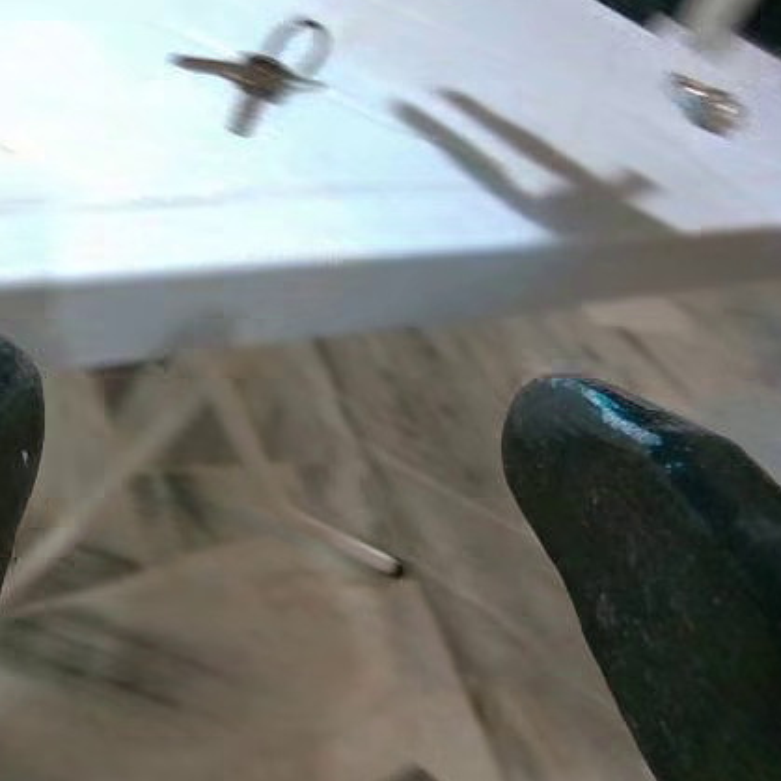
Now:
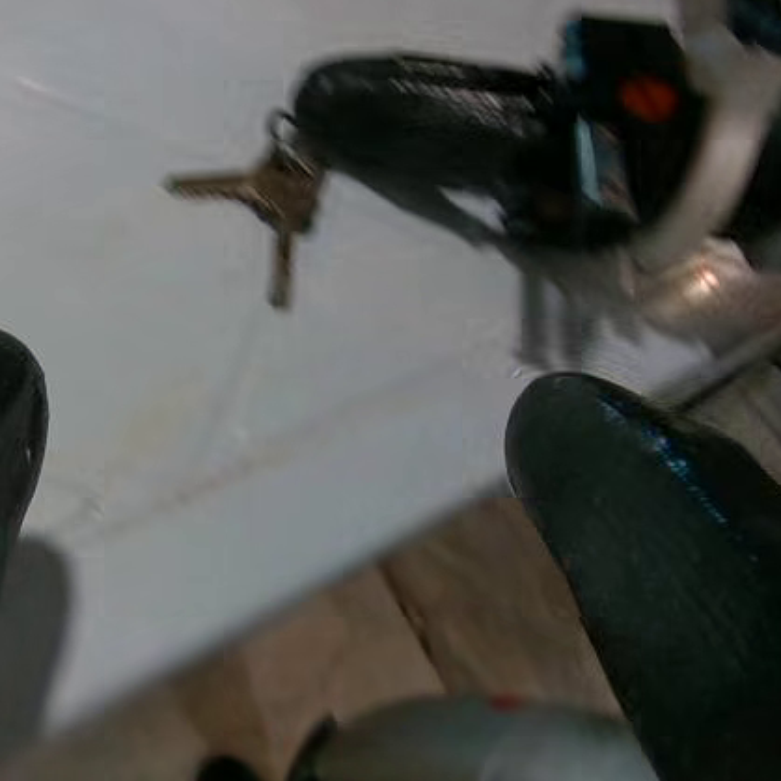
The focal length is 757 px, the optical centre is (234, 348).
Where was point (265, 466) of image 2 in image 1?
[190, 198]
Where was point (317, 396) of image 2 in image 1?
[242, 174]
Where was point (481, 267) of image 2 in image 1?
[402, 137]
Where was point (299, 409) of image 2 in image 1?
[226, 177]
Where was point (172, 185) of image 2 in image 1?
[175, 58]
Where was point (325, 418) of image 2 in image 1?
[243, 185]
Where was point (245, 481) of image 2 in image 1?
[173, 201]
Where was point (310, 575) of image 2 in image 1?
[204, 256]
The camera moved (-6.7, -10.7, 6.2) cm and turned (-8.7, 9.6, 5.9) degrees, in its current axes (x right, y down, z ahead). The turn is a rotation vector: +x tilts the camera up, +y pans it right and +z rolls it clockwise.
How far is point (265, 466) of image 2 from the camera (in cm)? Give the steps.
Match in image 1: (190, 198)
Lens distortion: small
With the camera's turn undone = (190, 198) rotated by (8.7, -9.6, -5.9) degrees = (33, 81)
Shift in y = 81 - 466 = -385 px
Pixels from centre = 81 - 348 = -267 px
Depth = (focal length * move down - pixels from centre * move ahead) / shift = (757 * (-10.7) - (-267) * 6.2) / (-385) = (-8099.9 - (-1655.4)) / (-385) = -6444.5 / (-385) = 16.7 cm
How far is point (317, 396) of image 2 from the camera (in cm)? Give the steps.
Match in image 1: (242, 174)
Lens distortion: small
With the camera's turn undone = (242, 174) rotated by (8.7, -9.6, -5.9) degrees = (86, 51)
Shift in y = 51 - 396 = -345 px
Pixels from centre = 51 - 348 = -297 px
Depth = (focal length * move down - pixels from centre * move ahead) / shift = (757 * (-10.7) - (-297) * 6.2) / (-345) = (-8099.9 - (-1841.4)) / (-345) = -6258.5 / (-345) = 18.1 cm
